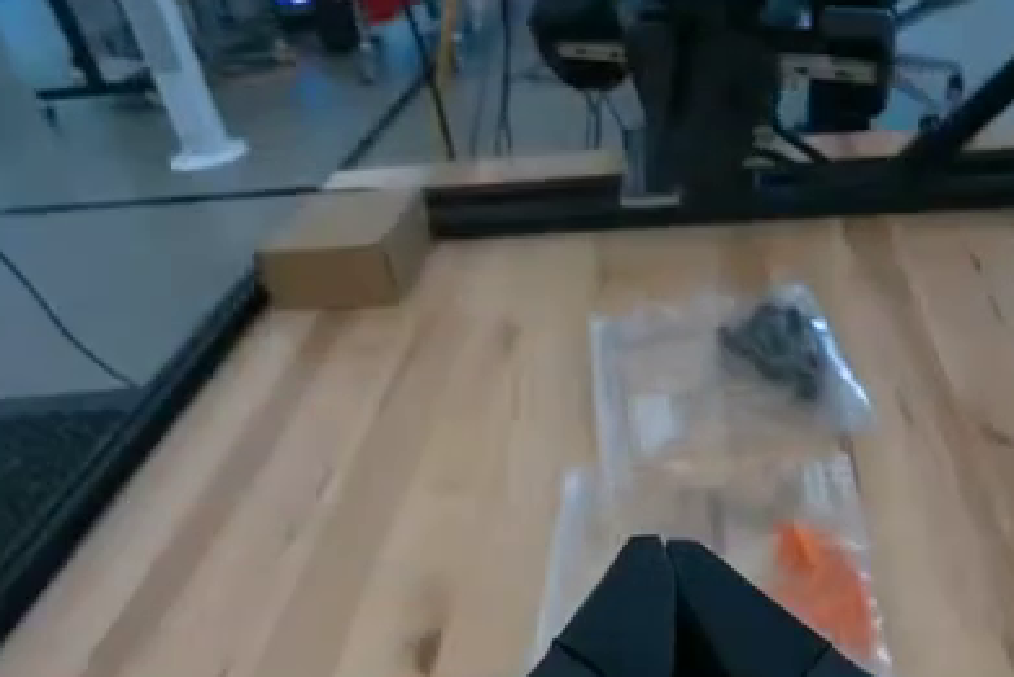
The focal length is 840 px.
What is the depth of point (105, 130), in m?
3.734
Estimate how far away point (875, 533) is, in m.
0.412
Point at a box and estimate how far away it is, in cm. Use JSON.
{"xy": [341, 263], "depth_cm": 62.7}
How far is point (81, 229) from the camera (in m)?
2.853
